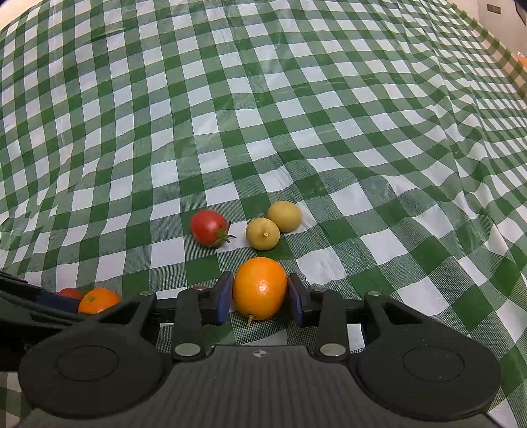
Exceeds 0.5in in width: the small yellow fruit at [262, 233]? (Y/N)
Y
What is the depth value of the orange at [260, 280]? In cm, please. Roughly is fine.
around 13cm
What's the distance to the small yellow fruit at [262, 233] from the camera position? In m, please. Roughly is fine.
around 0.20m
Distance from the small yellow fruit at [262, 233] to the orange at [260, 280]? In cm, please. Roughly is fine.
around 7cm
